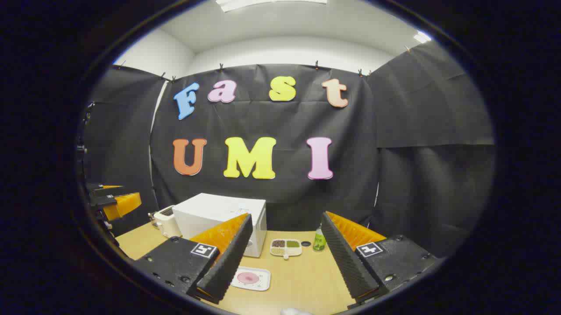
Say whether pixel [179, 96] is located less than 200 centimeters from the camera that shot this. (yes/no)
yes

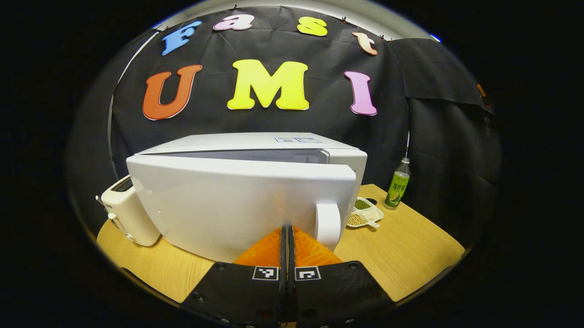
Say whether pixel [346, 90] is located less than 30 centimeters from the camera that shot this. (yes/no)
no

